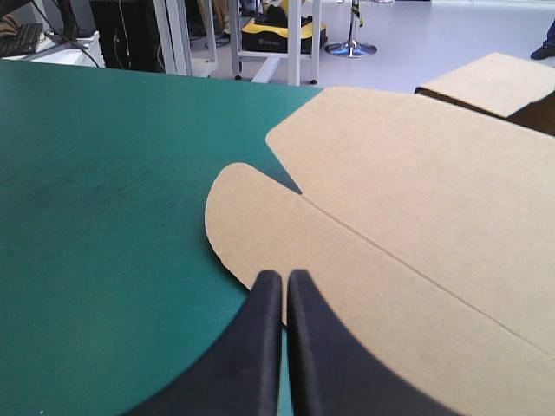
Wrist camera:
the spot at pixel 429,69 z-depth: 318 cm
depth margin the spot at pixel 195,216 over the spot at pixel 36,338: 12 cm
the spot at pixel 98,84 distance from viewpoint: 75 cm
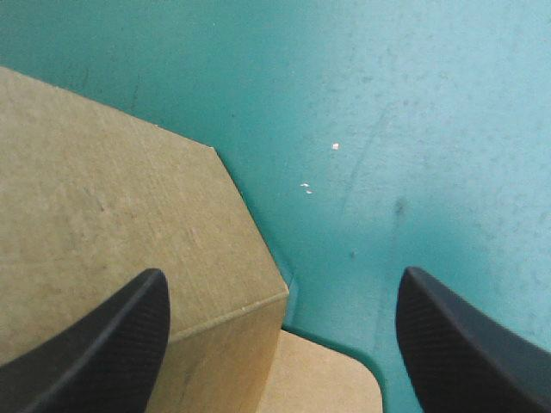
the spot at pixel 51,150 z-depth: 15 cm
the spot at pixel 21,264 distance from viewpoint: 11 cm
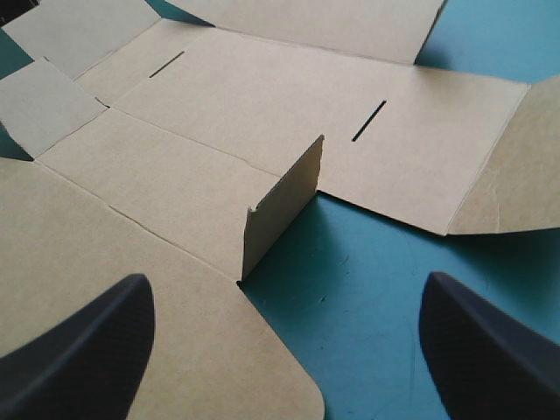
the spot at pixel 383,346 z-depth: 26 cm
the spot at pixel 353,33 distance from viewpoint: 49 cm
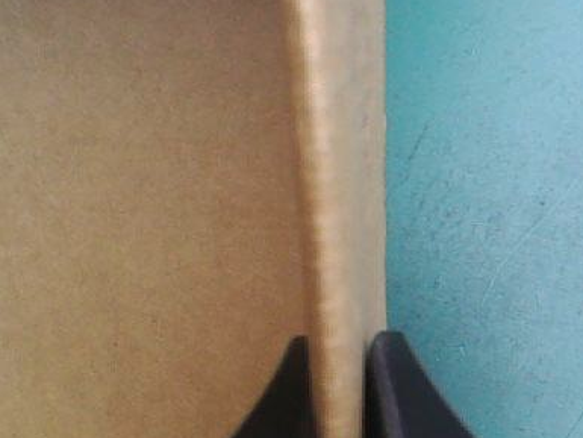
the spot at pixel 61,8 z-depth: 18 cm
the spot at pixel 442,50 distance from viewpoint: 45 cm
